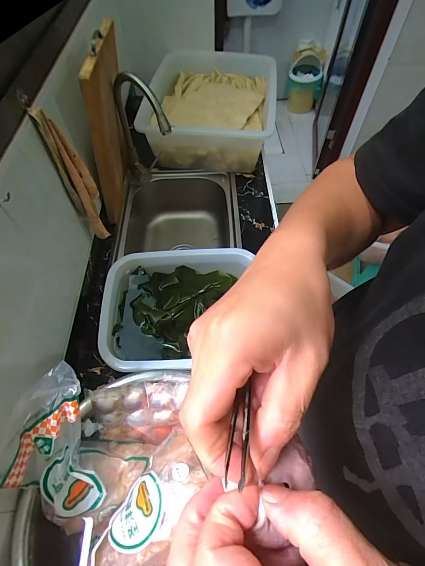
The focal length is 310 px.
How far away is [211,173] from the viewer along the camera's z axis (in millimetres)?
981

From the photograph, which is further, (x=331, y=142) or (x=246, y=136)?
(x=331, y=142)

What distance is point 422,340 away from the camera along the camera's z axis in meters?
0.204

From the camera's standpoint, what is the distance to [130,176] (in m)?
0.945

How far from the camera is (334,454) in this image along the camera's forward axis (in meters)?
0.269

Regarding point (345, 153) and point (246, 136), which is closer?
point (246, 136)

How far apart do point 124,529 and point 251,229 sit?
0.691 meters

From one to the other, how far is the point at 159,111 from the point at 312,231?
595 millimetres

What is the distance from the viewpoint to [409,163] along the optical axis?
0.821 feet

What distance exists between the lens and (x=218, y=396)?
137 mm

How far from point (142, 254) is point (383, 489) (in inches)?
21.27

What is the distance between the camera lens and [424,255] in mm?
216

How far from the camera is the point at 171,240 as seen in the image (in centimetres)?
102.8

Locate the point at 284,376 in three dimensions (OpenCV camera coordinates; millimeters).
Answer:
(35, 46, 151)

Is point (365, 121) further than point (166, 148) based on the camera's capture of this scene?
Yes

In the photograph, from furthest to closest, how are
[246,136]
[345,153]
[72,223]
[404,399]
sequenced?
[345,153], [246,136], [72,223], [404,399]

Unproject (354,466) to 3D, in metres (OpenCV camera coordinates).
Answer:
(0.117, 0.151, 0.252)

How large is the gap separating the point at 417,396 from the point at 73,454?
0.400 meters

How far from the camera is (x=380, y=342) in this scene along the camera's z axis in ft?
0.758

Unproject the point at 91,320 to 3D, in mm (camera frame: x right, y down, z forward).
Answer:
(-268, 82, 680)

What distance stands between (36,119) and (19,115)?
0.022 meters

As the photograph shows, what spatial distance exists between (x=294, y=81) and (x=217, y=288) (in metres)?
1.933

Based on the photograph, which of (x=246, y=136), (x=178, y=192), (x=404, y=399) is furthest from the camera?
(x=178, y=192)
